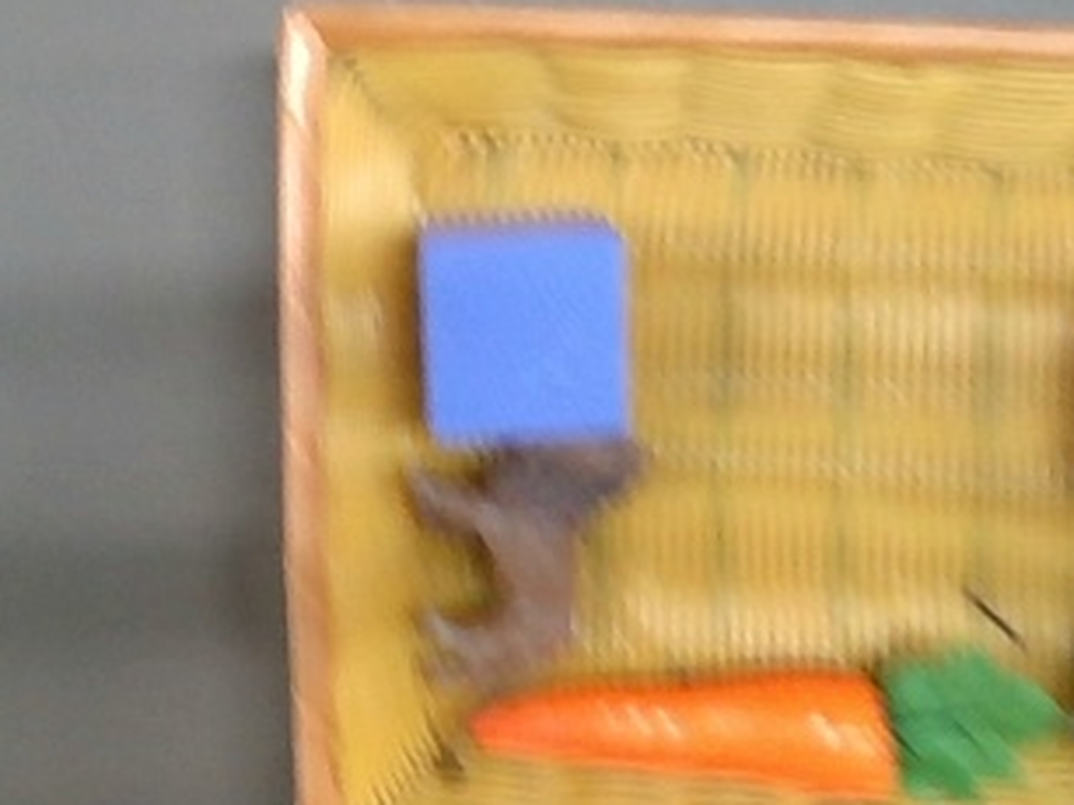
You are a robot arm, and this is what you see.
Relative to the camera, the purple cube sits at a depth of 39.9 cm.
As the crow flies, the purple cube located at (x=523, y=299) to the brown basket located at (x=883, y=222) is 14.0 cm.
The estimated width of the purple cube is 6.0 cm.
